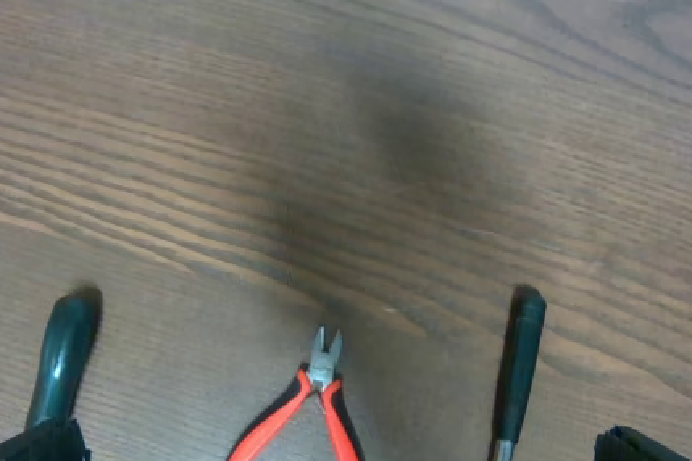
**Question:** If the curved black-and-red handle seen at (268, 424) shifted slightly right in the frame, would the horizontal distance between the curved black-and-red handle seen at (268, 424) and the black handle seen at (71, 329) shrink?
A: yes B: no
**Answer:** B

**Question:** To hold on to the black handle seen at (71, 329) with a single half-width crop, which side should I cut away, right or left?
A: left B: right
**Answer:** B

